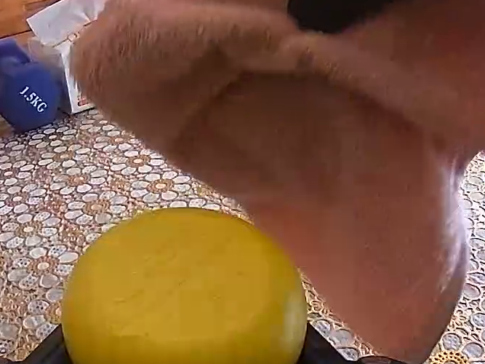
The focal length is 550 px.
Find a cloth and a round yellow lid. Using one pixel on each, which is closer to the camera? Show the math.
Cloth: at (241, 111), depth ≈ 16.4 cm
Round yellow lid: at (184, 309), depth ≈ 11.3 cm
Depths: 11.3 < 16.4
Closer: round yellow lid
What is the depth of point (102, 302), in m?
0.116
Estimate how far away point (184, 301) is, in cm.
11.5
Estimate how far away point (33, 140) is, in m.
0.475
